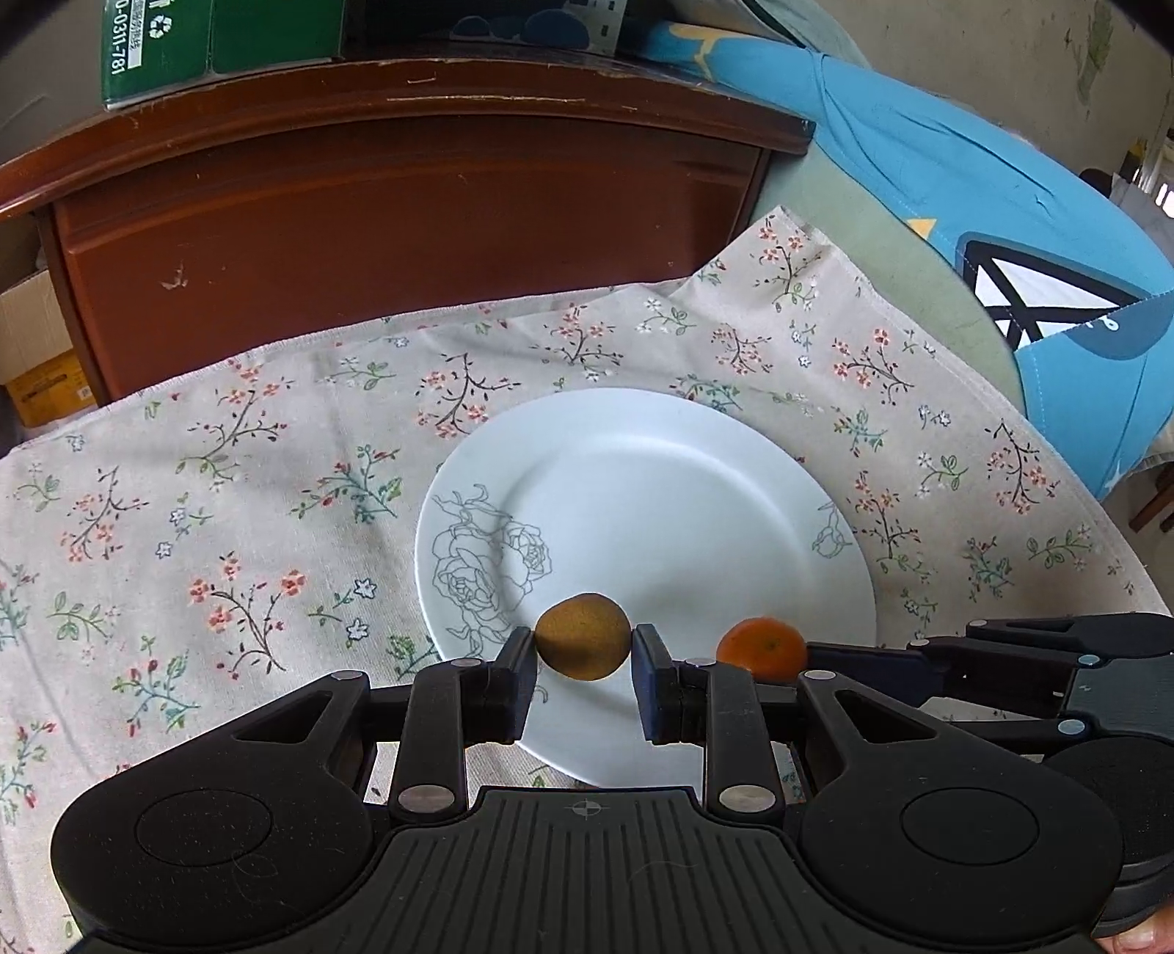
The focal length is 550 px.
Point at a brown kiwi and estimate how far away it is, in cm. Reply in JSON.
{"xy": [585, 634], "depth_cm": 14.2}
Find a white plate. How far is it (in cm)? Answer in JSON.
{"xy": [650, 501], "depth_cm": 25.7}
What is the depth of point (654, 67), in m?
0.337
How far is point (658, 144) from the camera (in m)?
0.280
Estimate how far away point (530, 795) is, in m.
0.062
